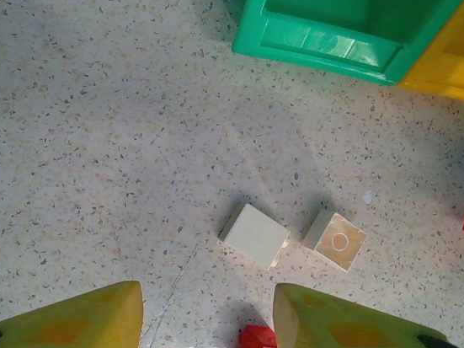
- If this photo were cut into a left photo and a right photo, which one, left or right, would the green bin @ (336, 36) mostly be missing from?
[1] left
[2] right
- 1
- Which half of the frame is the worse place to drop a tool that must not touch the green bin @ (336, 36), left or right?
[1] right
[2] left
- 1
